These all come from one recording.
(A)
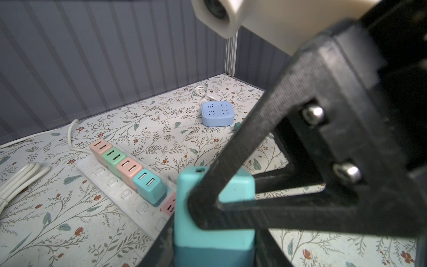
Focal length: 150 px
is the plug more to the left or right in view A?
left
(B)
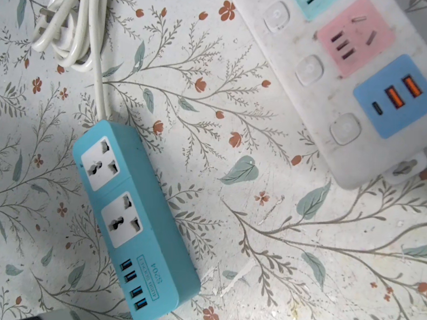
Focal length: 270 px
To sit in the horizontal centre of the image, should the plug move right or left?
left
